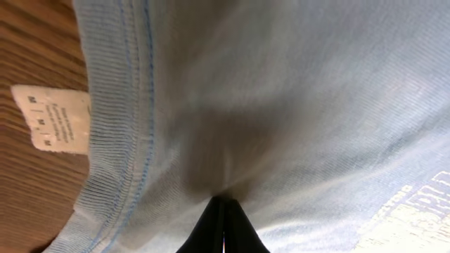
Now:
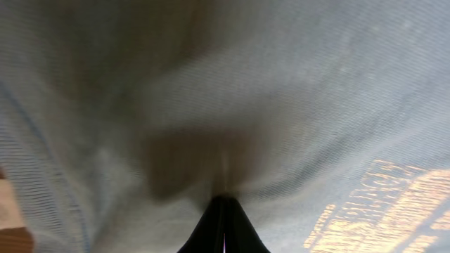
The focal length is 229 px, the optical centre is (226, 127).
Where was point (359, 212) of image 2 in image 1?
[433, 201]
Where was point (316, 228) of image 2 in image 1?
[380, 211]
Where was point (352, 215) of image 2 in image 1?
[424, 203]
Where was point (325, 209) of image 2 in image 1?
[400, 191]
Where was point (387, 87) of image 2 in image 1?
out of view
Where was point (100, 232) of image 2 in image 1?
[157, 176]
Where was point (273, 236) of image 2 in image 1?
[334, 213]
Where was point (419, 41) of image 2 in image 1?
out of view
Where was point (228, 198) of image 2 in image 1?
on the gripper
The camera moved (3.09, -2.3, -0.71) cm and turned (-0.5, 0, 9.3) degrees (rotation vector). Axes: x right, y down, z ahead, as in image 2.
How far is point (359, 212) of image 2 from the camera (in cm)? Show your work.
Same point in image 1: (433, 201)
Lens distortion: small
Without the rotation = (433, 201) rotated by (0.5, 0, -9.3) degrees = (442, 165)
Parallax in x = 442 - 359 = 83 px
Pixels from centre = 442 - 226 = 216 px
Depth = (focal length · move right - pixels from centre · move ahead) / parallax = (229 · 3.09 - 216 · (-0.71)) / 83 = (707.61 - (-153.36)) / 83 = 860.97 / 83 = 10.4 cm
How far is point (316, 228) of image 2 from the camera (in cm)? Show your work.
Same point in image 1: (380, 211)
Lens distortion: small
Without the rotation = (380, 211) rotated by (0.5, 0, -9.3) degrees = (391, 183)
Parallax in x = 391 - 316 = 75 px
Pixels from centre = 391 - 226 = 165 px
Depth = (focal length · move right - pixels from centre · move ahead) / parallax = (229 · 3.09 - 165 · (-0.71)) / 75 = (707.61 - (-117.15)) / 75 = 824.76 / 75 = 11.0 cm
